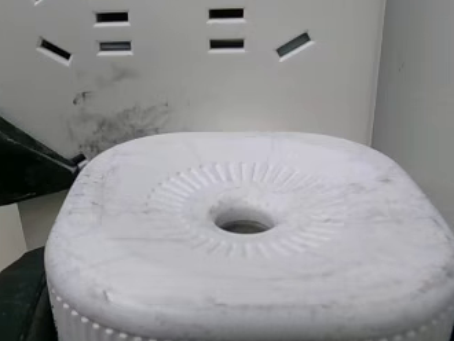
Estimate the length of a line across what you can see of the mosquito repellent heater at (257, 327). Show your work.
Physical size ~ 5.0 cm
Edge pixels: (57, 327), (451, 327)
Apparent size = 451 - 57 = 394 px
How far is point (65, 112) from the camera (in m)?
0.121
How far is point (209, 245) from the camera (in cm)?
7.0
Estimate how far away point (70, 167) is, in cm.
12.2
